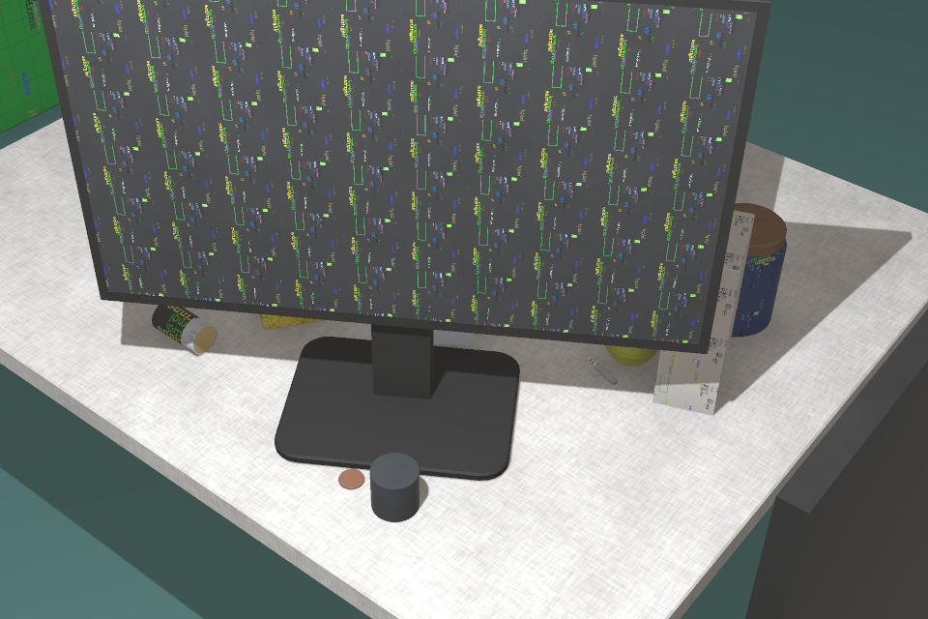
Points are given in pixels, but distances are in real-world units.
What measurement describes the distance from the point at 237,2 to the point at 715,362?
1.790 ft

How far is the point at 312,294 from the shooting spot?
119.5cm

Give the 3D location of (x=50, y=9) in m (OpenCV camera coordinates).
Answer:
(-0.323, -0.235, 1.037)

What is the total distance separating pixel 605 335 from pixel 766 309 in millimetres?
244

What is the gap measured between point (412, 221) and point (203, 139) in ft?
0.612

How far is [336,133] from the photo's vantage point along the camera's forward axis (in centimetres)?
108.0

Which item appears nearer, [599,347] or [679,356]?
[679,356]

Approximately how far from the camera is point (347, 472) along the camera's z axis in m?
1.214

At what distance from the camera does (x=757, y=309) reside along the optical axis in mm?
1341

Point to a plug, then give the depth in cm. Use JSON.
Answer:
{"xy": [603, 371], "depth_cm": 131.5}

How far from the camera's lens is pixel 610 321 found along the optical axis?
117.4 centimetres

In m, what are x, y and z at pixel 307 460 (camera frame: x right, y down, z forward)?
(-0.144, 0.139, 1.219)

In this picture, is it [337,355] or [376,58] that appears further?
[337,355]

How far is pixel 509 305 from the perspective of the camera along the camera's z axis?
1.176 m

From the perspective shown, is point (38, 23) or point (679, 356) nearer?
point (679, 356)

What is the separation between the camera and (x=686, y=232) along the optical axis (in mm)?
1103

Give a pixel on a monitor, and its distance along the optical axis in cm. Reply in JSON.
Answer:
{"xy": [413, 188], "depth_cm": 110.6}

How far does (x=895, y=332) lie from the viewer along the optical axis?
54.29 inches

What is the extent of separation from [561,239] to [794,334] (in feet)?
1.219
